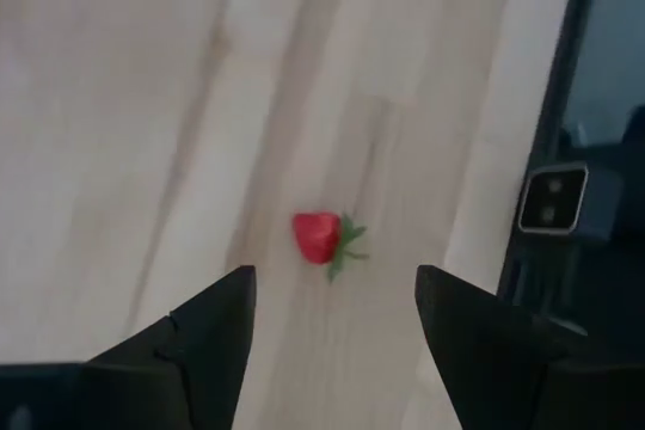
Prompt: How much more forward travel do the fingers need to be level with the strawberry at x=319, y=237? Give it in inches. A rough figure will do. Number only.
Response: 4

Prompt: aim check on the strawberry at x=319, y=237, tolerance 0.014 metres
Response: No

